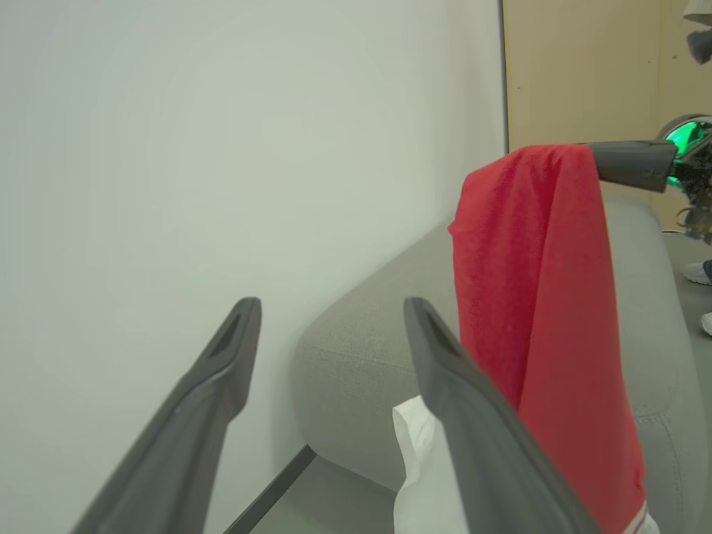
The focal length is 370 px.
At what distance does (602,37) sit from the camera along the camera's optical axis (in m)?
1.272

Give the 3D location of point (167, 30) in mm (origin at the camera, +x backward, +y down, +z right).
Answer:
(-425, -296, -233)

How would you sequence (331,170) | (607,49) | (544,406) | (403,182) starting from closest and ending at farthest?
1. (544,406)
2. (331,170)
3. (403,182)
4. (607,49)

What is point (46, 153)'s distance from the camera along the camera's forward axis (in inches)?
13.54

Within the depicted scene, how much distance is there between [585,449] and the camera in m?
0.216

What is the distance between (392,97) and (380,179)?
0.199m

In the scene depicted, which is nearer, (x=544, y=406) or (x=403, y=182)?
(x=544, y=406)

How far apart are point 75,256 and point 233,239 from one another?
20.6cm

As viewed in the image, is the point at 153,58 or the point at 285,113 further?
the point at 285,113

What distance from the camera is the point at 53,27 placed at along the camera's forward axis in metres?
0.332

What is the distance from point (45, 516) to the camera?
371 millimetres

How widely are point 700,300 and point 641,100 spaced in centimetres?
74.7

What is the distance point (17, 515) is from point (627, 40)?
6.314 ft

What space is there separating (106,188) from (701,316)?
4.517 ft

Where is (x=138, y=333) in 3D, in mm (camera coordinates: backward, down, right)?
(-441, 84, -271)

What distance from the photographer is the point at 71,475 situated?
1.280 ft

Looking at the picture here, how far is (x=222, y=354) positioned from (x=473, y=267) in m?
0.208

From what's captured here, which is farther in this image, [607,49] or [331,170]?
[607,49]

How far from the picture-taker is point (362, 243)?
80.2 centimetres

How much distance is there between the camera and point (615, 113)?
1348 millimetres

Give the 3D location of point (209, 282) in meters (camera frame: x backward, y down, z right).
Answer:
(-0.517, 0.024, -0.211)

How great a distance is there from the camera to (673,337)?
454 millimetres

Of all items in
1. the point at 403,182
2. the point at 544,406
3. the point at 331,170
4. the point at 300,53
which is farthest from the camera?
the point at 403,182
